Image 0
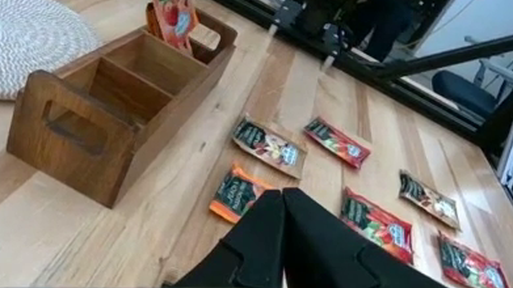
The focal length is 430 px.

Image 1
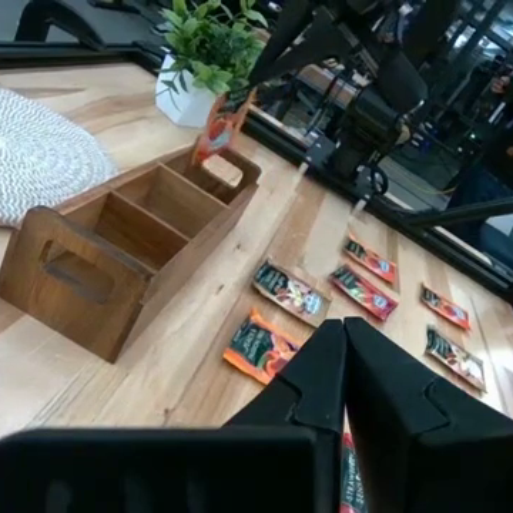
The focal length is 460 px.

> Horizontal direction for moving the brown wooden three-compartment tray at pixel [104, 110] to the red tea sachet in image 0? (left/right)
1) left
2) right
2
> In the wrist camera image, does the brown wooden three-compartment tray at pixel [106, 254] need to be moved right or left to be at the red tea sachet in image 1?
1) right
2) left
1
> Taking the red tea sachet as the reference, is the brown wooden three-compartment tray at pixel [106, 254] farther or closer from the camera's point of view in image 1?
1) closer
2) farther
1
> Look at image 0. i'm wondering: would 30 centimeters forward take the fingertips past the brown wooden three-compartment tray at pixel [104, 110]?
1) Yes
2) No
1
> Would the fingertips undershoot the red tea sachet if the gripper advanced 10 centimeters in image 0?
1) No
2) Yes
2
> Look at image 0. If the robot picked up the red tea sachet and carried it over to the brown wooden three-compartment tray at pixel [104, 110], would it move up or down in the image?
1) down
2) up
2
